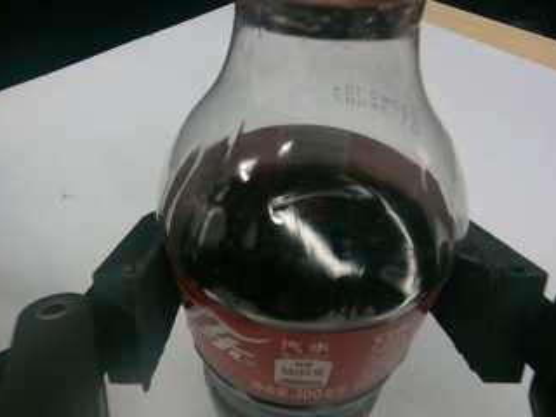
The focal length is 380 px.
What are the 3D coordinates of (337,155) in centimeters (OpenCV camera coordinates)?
(1.0, -0.9, 6.6)

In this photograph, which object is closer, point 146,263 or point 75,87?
point 146,263

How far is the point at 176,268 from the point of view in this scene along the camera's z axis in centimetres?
7.5

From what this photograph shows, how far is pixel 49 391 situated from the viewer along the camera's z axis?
50mm

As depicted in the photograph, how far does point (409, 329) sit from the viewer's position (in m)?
0.075

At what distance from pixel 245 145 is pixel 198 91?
1.018 feet

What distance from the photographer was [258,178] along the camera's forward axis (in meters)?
0.067

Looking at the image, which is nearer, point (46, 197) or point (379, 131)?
point (379, 131)

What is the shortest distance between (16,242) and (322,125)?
26.5 centimetres

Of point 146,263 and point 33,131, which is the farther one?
point 33,131

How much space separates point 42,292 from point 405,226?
233 millimetres

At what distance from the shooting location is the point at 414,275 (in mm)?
69

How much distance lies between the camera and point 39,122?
337 mm

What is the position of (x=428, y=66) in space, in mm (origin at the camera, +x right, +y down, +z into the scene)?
(139, -132, 353)

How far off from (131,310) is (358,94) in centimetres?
5.7

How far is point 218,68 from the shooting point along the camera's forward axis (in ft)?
1.237

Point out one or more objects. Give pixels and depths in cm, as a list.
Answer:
- small cola bottle (311, 216): 6.6 cm

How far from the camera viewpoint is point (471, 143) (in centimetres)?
28.5
